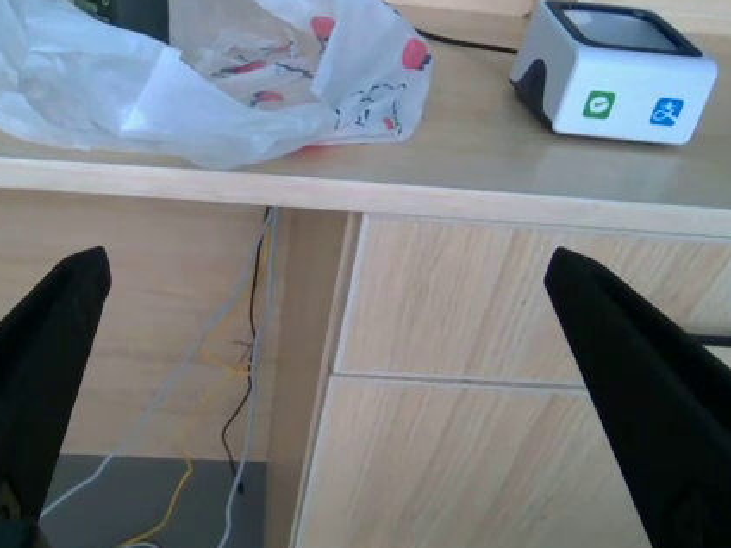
In three-dimensional space, how far apart are the spot at (173, 469) and the spot at (209, 347), in centimetres? No need to be exact. Digits only.

34

the depth at the spot at (709, 541), in centimetres? No need to be exact. Digits only.

8

i need the depth for the spot at (173, 469)
(Unit: centimetres) No need to be exact. Digits only.

112

Which one is farther, camera-wise: the spot at (209, 347) or the spot at (24, 207)?

spot at (209, 347)

